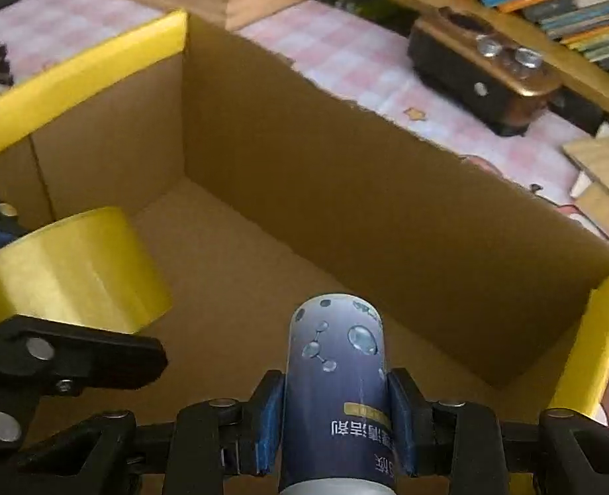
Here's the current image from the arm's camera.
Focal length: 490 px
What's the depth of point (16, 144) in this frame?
18.4 centimetres.
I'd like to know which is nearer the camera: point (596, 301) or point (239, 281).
Point (596, 301).
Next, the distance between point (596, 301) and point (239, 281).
18.0 centimetres.
